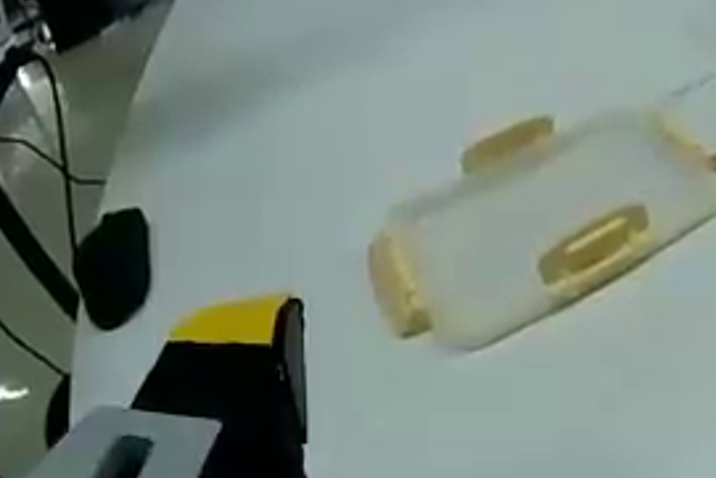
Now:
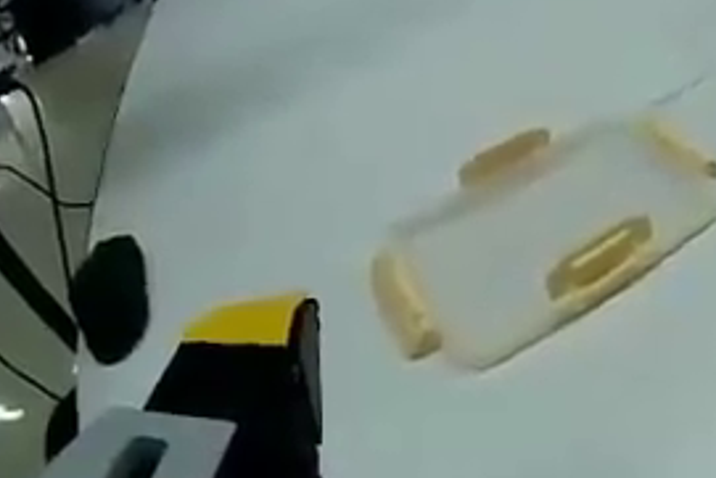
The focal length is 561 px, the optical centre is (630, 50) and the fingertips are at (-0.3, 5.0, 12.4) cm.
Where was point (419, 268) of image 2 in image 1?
[416, 249]
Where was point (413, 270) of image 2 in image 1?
[409, 251]
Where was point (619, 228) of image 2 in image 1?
[615, 216]
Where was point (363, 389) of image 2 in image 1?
[354, 369]
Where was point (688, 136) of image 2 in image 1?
[693, 131]
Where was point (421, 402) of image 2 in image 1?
[412, 381]
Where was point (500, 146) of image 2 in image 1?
[503, 133]
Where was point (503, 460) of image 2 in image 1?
[485, 441]
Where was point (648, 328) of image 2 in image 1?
[641, 317]
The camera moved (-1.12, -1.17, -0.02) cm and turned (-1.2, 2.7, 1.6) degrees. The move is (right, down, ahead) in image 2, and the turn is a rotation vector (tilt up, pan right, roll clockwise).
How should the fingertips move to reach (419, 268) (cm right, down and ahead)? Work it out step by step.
Same point in image 1: (416, 249)
Lens distortion: too large to triangulate
Depth by eye ≈ 27.6 cm
Right of the camera ≈ -11.5 cm
Down from the camera ≈ 11.9 cm
Offset = (right, down, depth) − fingertips = (-11.5, 11.9, 27.6) − (-0.3, 5.0, 12.4) = (-11.2, 6.9, 15.2) cm
Is that point where the fingertips would close? no
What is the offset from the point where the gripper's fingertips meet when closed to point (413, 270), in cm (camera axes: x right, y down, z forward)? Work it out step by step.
Same point in image 1: (409, 251)
Lens distortion: too large to triangulate
Depth by eye ≈ 27.4 cm
Right of the camera ≈ -11.9 cm
Down from the camera ≈ 12.0 cm
Offset = (right, down, depth) − fingertips = (-11.9, 12.0, 27.4) − (-0.3, 5.0, 12.4) = (-11.6, 7.0, 15.0) cm
Is that point where the fingertips would close? no
